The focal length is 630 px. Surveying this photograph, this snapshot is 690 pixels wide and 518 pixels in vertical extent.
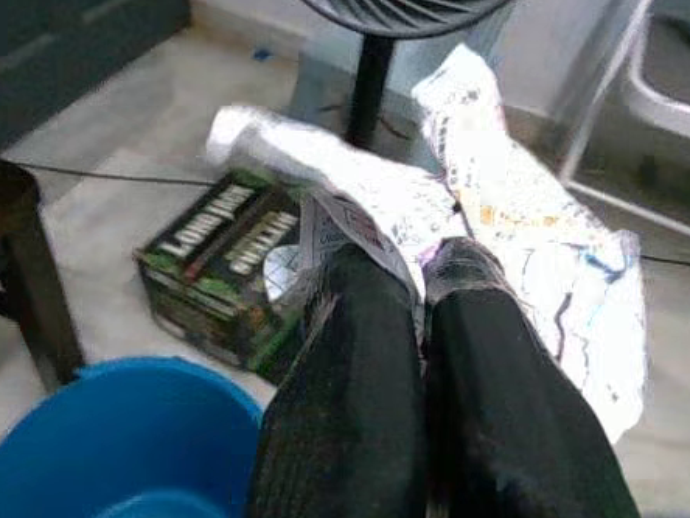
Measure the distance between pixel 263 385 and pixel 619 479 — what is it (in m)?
0.854

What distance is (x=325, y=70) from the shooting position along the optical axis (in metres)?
1.004

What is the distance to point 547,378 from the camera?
0.212 feet

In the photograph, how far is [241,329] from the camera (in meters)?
0.828

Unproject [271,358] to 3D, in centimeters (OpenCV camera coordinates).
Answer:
(-10.7, 14.3, 91.3)

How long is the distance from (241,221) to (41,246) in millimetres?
348

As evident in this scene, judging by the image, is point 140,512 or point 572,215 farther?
point 140,512

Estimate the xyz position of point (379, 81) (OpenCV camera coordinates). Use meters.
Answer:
(0.039, -0.200, 0.694)

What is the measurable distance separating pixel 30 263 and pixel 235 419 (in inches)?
9.69

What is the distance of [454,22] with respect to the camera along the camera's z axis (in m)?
0.482

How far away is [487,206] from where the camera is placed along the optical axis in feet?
0.389

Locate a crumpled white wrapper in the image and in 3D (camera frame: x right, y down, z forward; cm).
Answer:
(512, 192), at (3.4, -1.3, 12.4)

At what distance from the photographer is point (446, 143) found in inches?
4.96

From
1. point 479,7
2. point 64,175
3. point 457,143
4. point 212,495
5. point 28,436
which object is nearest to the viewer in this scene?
point 457,143

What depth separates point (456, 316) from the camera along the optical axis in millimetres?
71

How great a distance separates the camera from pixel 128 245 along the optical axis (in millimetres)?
1012

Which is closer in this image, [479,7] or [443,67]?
[443,67]
